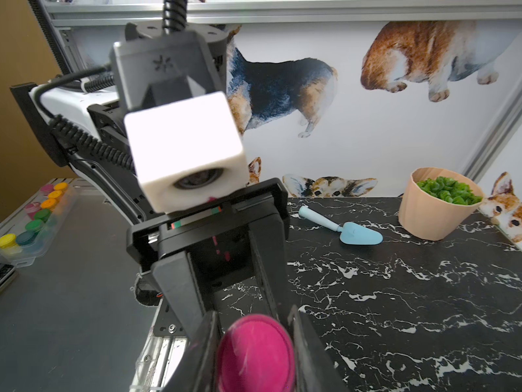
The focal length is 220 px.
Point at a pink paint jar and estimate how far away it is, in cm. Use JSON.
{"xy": [255, 351], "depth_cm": 7.7}
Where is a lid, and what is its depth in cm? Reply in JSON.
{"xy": [5, 241], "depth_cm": 48.0}
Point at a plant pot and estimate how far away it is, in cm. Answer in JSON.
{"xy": [429, 217], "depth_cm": 47.2}
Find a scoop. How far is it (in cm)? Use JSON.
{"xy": [357, 234], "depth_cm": 51.7}
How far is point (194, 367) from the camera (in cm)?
6.2
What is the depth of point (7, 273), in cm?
45.3
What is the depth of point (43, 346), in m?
0.371
